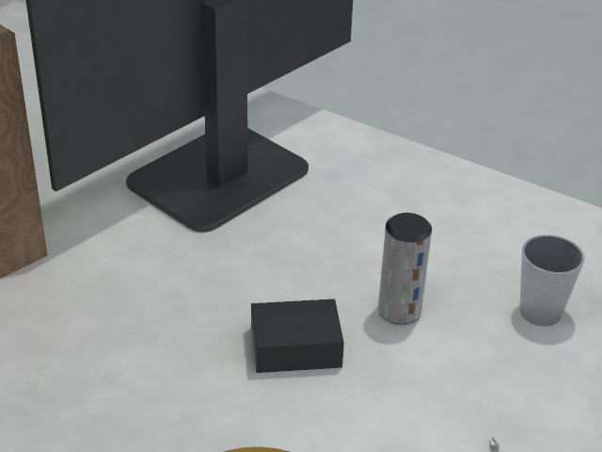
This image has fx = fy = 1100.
what is distance between the monitor at pixel [170, 82] and the can at pixel [403, 267]
Tell me briefly.
=> Roughly 0.38 m.
the spot at [562, 301] further than 0.9 m from cam
=> yep
how far away is the box at pixel [296, 335] from the camera in this shot
Tell me briefly.
=> 1.24 m from the camera.
The spot at [221, 220] is how far from the camera? Tell me briefly.
=> Looks like 1.45 m.
From the camera, how far is the monitor at pixel [170, 82]? Tell me briefly.
=> 1.38 m or so.
which is deeper the spot at [414, 239] or the spot at [206, 181]
Answer in a sentence.
=> I think the spot at [206, 181].
